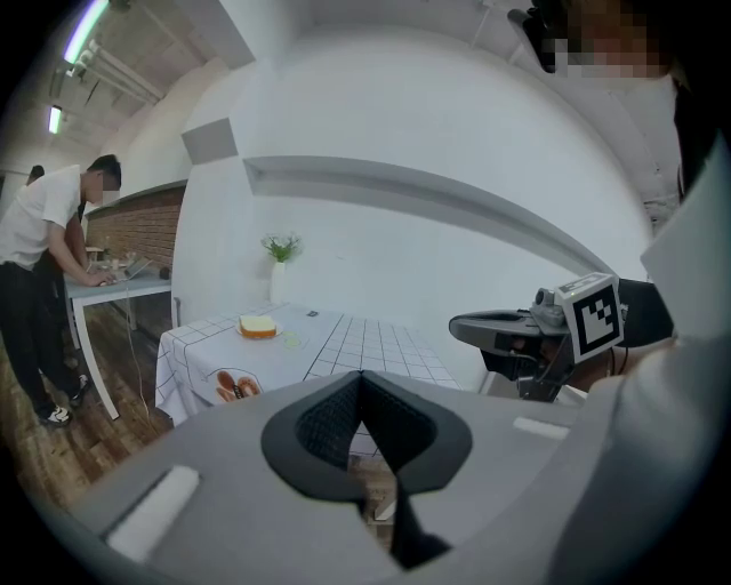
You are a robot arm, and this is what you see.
3D dist the point at <449, 360> to the point at <240, 186> = 150.4 cm
depth to the point at <240, 186> = 71.5 cm
the point at <264, 297> range from camera = 89.7 cm
range to the point at <386, 382> = 9.0 cm
